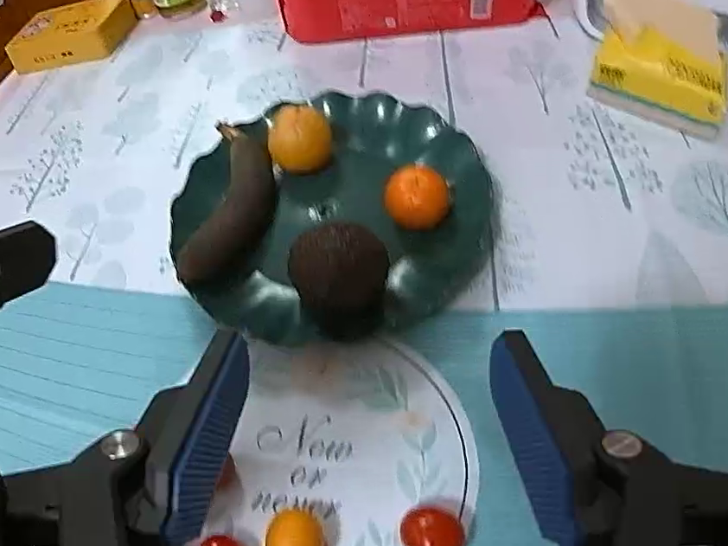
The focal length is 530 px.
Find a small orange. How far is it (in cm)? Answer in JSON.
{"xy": [417, 198], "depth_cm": 36.5}
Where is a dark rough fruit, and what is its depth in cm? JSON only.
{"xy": [340, 261], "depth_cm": 30.9}
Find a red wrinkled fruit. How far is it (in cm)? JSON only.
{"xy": [431, 535], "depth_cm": 22.9}
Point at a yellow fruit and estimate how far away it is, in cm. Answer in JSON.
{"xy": [296, 542], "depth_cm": 23.1}
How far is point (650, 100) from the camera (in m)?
0.434
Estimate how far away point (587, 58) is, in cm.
51.7
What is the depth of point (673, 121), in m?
0.430
